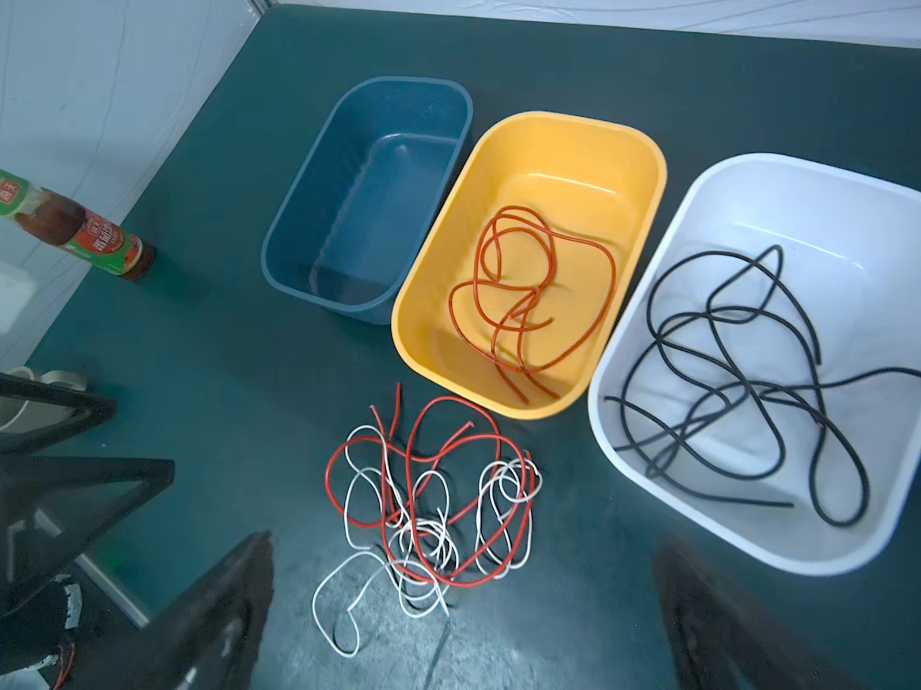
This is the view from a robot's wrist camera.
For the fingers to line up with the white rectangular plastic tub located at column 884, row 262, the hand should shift 12 inches to the right.
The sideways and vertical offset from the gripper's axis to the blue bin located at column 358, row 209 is 5 inches to the left and 0 inches up.
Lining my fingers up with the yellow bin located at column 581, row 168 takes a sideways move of 5 inches to the right.
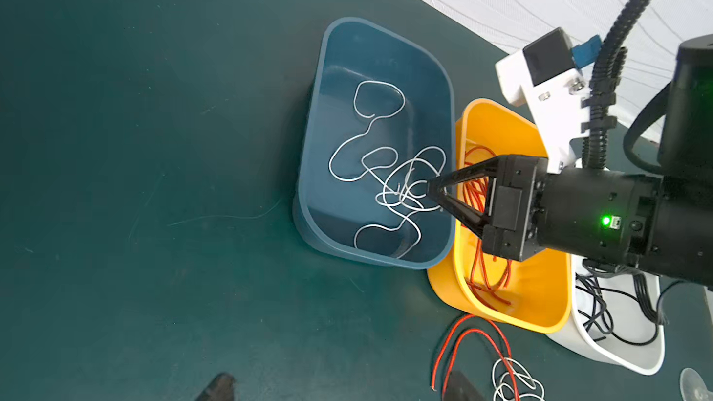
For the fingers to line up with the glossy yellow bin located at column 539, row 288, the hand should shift 10 inches to the right.
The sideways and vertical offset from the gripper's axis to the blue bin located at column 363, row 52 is 1 inch to the right and 3 inches up.
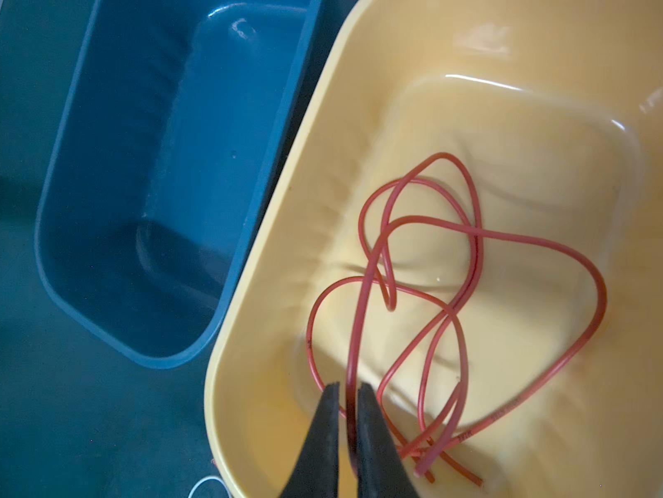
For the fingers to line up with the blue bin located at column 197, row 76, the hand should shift 5 inches to the left.
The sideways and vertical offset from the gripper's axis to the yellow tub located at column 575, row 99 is 5 inches to the right and 3 inches up.
